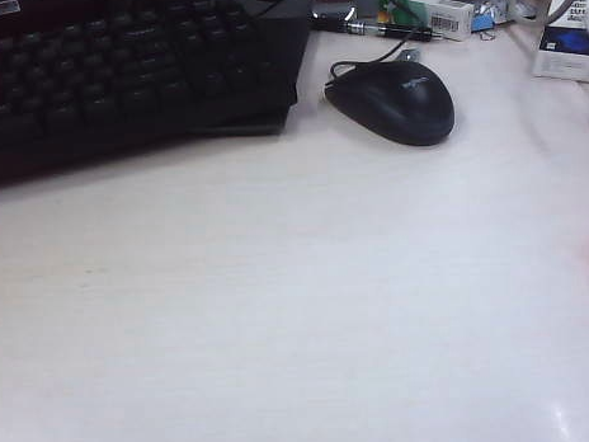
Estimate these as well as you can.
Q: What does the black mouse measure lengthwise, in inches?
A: 3.6 in
